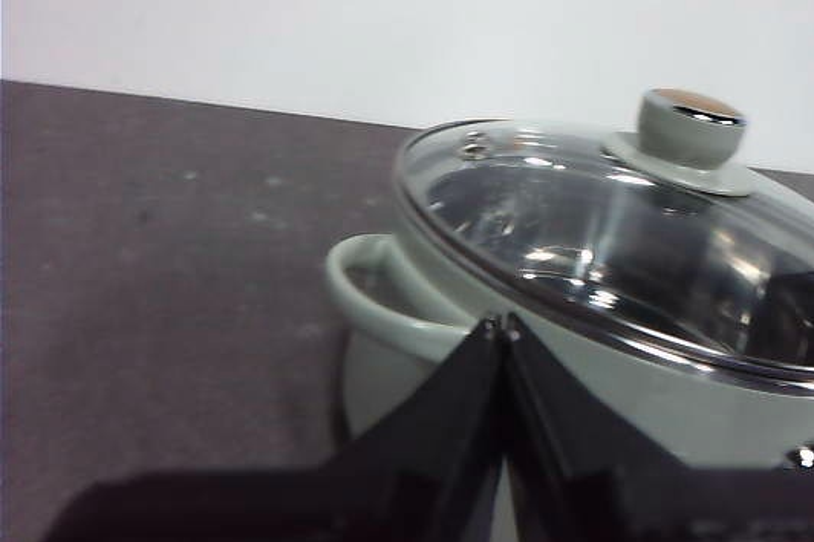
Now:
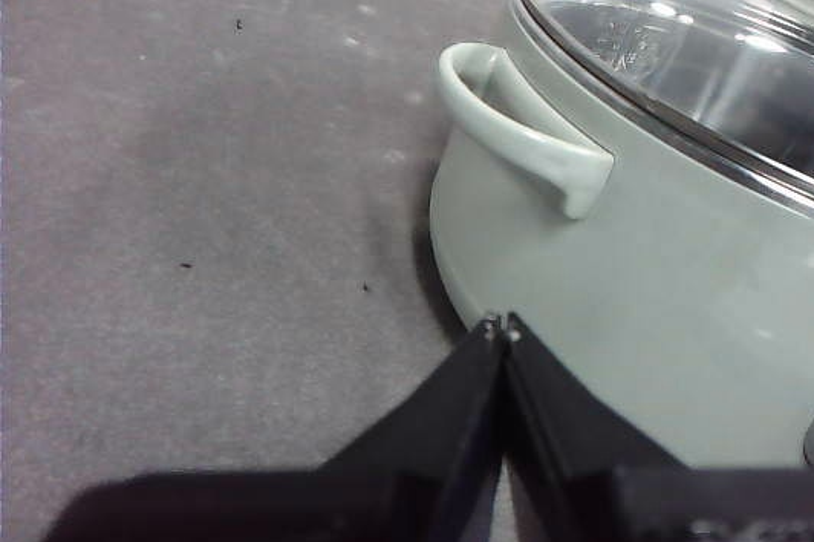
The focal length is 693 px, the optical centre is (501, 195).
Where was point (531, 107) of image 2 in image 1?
[417, 292]
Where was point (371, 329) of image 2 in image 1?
hidden
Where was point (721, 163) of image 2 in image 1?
[594, 331]
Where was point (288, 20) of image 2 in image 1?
[195, 205]
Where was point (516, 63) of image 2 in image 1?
[402, 248]
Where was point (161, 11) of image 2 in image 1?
[64, 215]
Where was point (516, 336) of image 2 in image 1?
on the gripper
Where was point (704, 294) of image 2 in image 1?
hidden
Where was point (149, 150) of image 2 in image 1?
[55, 366]
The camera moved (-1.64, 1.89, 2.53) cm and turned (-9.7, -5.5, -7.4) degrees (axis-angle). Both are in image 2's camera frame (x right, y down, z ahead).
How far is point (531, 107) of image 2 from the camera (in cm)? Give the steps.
In image 1: (417, 292)
Lens distortion: small
With the camera's turn undone = (417, 292) rotated by (9.7, 5.5, 7.4) degrees = (480, 167)
Shift in y = 167 - 107 = 60 px
Pixels from centre = 167 - 195 = -28 px
Depth = (focal length * move down - pixels from centre * move ahead) / shift = (693 * 1.89 - (-28) * 2.53) / 60 = (1309.77 - (-70.84)) / 60 = 1380.61 / 60 = 23.0 cm
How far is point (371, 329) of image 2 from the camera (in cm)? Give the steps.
In image 1: hidden, so can't triangulate
Depth ≈ 29.0 cm
